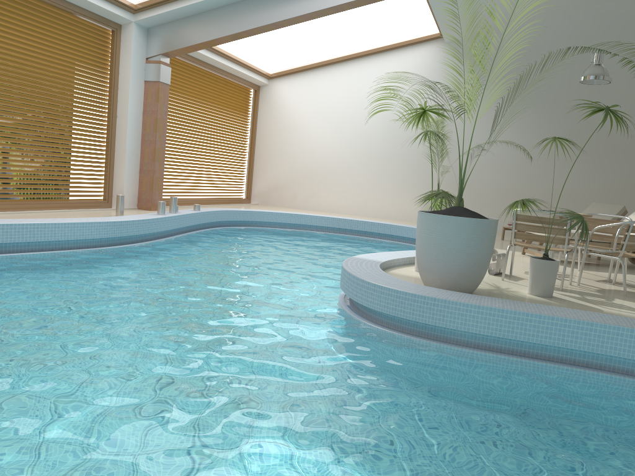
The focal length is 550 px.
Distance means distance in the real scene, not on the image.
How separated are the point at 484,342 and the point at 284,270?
9.62ft

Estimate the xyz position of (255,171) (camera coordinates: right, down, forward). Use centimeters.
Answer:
(-160, -171, 1423)

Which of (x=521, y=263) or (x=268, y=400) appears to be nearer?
(x=268, y=400)

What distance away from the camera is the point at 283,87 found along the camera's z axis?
45.3ft

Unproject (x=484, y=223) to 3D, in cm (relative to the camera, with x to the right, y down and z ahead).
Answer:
(131, -11, 432)

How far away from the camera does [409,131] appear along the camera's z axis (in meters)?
12.9

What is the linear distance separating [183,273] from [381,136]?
27.9ft

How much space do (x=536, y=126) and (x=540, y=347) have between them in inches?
368

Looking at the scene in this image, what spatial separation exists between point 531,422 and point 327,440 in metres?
1.10

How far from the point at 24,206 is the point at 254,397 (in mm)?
6277

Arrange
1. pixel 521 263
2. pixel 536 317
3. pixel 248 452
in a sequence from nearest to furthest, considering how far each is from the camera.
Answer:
pixel 248 452 → pixel 536 317 → pixel 521 263

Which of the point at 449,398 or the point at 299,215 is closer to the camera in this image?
the point at 449,398

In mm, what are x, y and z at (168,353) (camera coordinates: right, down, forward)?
(-874, 678, 3223)

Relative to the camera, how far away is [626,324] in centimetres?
362

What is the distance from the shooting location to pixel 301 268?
21.8 feet

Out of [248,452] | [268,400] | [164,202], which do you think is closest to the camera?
[248,452]

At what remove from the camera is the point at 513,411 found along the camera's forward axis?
112 inches

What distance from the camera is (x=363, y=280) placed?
4.37m

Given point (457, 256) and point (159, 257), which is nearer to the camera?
point (457, 256)

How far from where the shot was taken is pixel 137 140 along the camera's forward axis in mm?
9363

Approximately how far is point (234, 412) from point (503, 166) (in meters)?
11.0

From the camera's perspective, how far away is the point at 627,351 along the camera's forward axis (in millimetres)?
3557

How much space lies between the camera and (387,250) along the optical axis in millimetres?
9274
